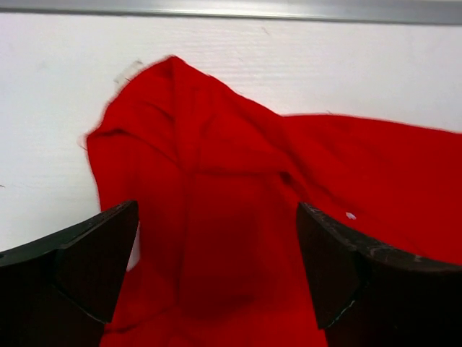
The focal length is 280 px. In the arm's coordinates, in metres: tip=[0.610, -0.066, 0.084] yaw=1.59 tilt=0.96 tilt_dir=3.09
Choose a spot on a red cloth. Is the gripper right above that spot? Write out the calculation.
Red cloth: pixel (217, 169)
Spot straight below the gripper: (210, 204)
Offset right in the image ≈ 0.004 m
Offset up in the image ≈ 0.026 m
Image right, in the arm's axes = (cos(yaw), sin(yaw)) = (cos(1.59), sin(1.59)) = (-0.019, 1.000)
Image up, in the arm's axes = (-sin(yaw), cos(yaw)) = (-1.000, -0.019)
Move = offset right · image right + offset up · image up = 0.004 · (-0.019, 1.000) + 0.026 · (-1.000, -0.019) = (-0.026, 0.004) m
Goal = tip + move = (0.610, -0.066) + (-0.026, 0.004) = (0.584, -0.062) m
Distance to move = √((-0.026)² + 0.004²) = 0.026 m
Lined up (within 0.02 m)? 0.026 ≥ 0.02, so no
